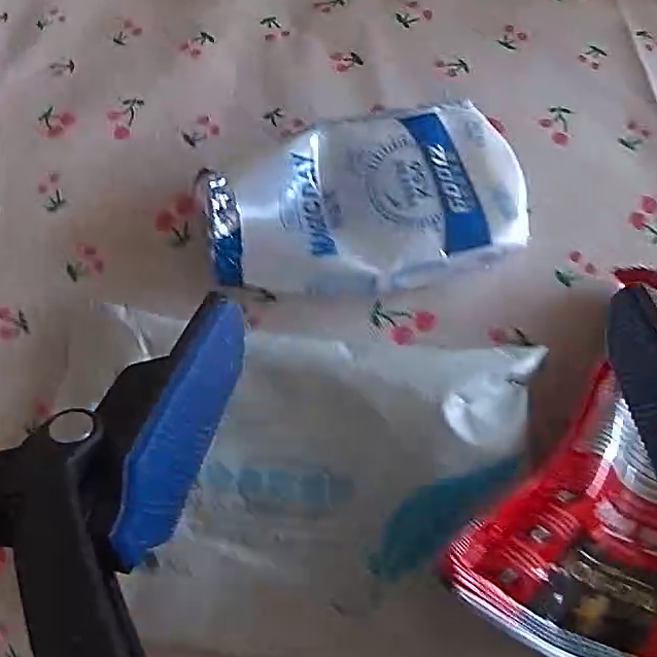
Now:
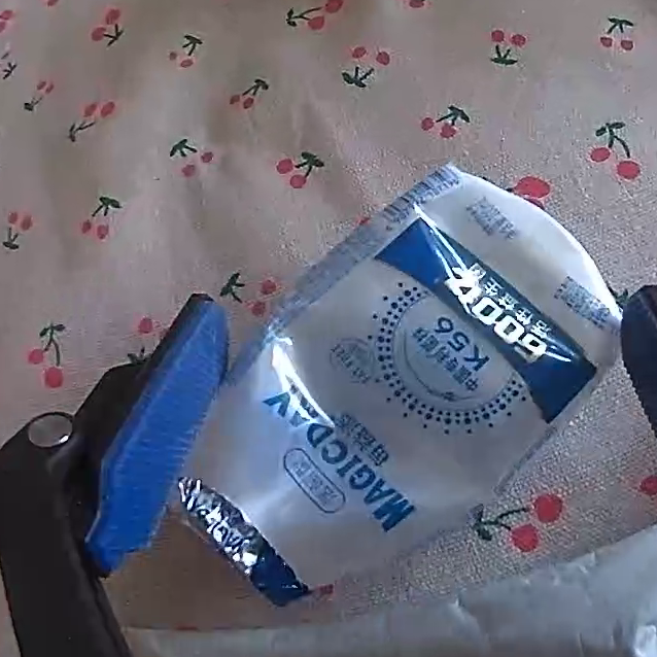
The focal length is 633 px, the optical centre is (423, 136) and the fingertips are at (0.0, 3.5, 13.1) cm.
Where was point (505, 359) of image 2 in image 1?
[440, 202]
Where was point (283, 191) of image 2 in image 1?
[329, 70]
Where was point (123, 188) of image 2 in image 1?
[218, 32]
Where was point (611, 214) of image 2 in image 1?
[539, 159]
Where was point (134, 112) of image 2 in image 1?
out of view
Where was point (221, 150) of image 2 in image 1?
[296, 32]
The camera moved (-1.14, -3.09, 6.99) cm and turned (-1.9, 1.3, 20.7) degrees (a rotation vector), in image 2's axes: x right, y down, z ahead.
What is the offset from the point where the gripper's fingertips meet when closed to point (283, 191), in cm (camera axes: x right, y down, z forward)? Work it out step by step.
In image 1: (329, 70)
Lens distortion: small
With the camera's turn undone = (329, 70) rotated by (1.9, -1.3, -20.7) degrees = (293, 89)
Shift in y = 89 - 191 = -102 px
Pixels from centre = 89 - 136 = -47 px
Depth = (focal length * move down - pixels from centre * move ahead) / shift = (633 * (-3.09) - (-47) * 6.99) / (-102) = (-1955.97 - (-328.53)) / (-102) = -1627.44 / (-102) = 16.0 cm
Right of the camera = (x - centre x) * depth / focal length = (283 - 423) * 16.0 / 633 = -3.5 cm
Down from the camera = (y - centre y) * depth / focal length = (191 - 136) * 16.0 / 633 = 1.4 cm
From the fingertips = (right, down, depth) - fingertips = (-3.5, 1.4, 16.0) - (0.0, 3.5, 13.1) = (-3.5, -2.1, 2.9) cm
Between the fingers? no
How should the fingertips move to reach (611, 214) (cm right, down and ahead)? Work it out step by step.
In image 1: (539, 159)
Lens distortion: small
With the camera's turn undone = (539, 159) rotated by (1.9, -1.3, -20.7) degrees = (521, 99)
Shift in y = 99 - 214 = -115 px
Pixels from centre = 99 - 136 = -37 px
Depth = (focal length * move down - pixels from centre * move ahead) / shift = (633 * (-3.09) - (-37) * 6.99) / (-115) = (-1955.97 - (-258.63)) / (-115) = -1697.34 / (-115) = 14.8 cm
Right of the camera = (x - centre x) * depth / focal length = (611 - 423) * 14.8 / 633 = 4.4 cm
Down from the camera = (y - centre y) * depth / focal length = (214 - 136) * 14.8 / 633 = 1.8 cm
From the fingertips = (right, down, depth) - fingertips = (4.4, 1.8, 14.8) - (0.0, 3.5, 13.1) = (4.4, -1.7, 1.7) cm
Between the fingers? no
